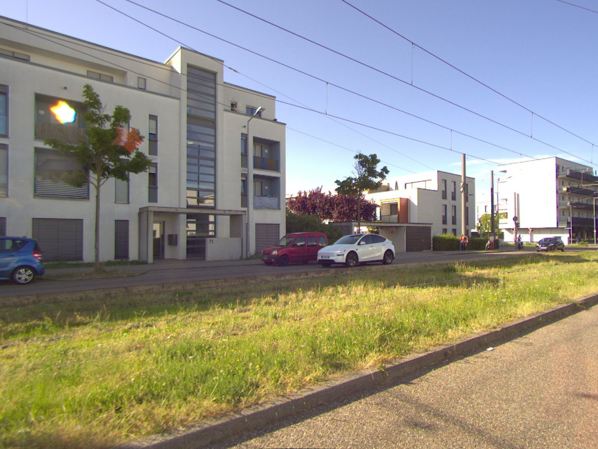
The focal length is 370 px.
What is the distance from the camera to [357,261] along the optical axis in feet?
58.5

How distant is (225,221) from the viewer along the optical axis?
2563cm

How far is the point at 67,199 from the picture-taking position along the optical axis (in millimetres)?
19574

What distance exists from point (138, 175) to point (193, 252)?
5.72 metres

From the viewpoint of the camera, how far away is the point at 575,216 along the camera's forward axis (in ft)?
244

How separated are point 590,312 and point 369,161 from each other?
659 inches

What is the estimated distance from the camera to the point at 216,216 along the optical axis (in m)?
25.1

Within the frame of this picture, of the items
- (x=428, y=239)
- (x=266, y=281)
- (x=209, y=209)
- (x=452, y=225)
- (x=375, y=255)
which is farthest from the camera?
(x=452, y=225)

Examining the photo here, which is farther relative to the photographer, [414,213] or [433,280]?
[414,213]

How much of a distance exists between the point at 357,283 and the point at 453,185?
41.1 m

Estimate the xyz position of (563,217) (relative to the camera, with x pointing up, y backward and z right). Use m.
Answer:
(1.19, -71.05, 50.86)

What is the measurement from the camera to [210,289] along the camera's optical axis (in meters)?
9.68

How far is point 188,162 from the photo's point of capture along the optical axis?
24.2m

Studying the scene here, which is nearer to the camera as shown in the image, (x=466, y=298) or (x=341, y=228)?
(x=466, y=298)

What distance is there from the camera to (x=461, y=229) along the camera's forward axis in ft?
130

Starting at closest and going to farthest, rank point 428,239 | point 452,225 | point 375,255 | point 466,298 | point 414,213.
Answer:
point 466,298 < point 375,255 < point 428,239 < point 414,213 < point 452,225

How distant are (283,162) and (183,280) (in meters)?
19.2

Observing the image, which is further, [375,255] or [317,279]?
[375,255]

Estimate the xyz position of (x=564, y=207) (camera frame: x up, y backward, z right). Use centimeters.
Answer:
(325, -7573, 5431)

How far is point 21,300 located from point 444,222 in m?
44.0

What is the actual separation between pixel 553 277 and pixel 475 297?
161 inches

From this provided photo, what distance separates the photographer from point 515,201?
256ft

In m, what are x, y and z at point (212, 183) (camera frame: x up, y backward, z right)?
(2.71, -25.33, -5.96)
